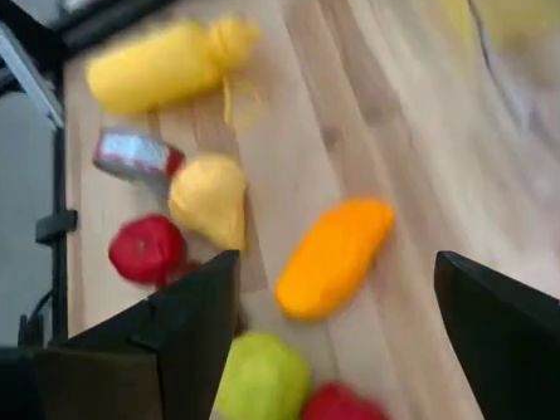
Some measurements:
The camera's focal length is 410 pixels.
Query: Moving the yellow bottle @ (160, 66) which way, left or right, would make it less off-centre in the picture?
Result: right
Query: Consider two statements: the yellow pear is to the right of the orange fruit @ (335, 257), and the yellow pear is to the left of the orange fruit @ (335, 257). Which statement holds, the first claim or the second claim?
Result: the second claim
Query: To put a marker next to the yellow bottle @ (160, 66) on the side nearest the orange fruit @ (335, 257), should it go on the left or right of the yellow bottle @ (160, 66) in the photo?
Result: right
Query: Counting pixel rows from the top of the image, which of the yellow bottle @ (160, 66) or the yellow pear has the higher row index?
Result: the yellow pear
